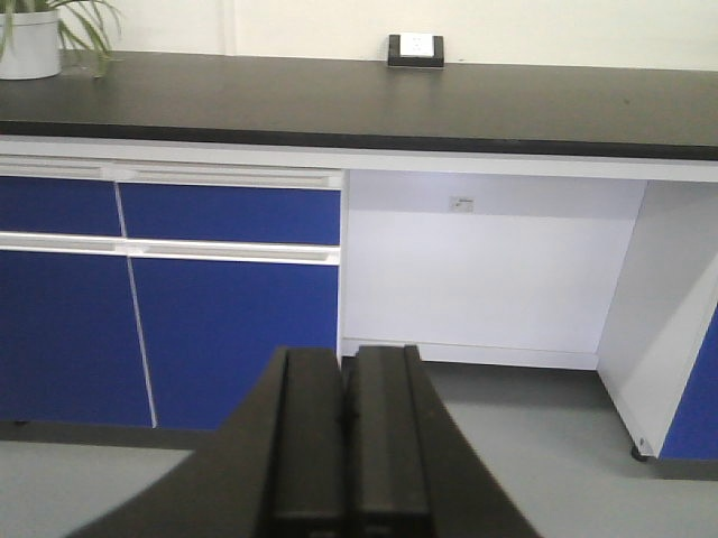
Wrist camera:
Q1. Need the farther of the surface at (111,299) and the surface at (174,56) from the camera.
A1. the surface at (174,56)

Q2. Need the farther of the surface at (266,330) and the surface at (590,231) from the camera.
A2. the surface at (590,231)

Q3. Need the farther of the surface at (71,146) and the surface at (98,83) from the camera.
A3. the surface at (98,83)

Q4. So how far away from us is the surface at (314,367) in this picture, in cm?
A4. 11.0 centimeters

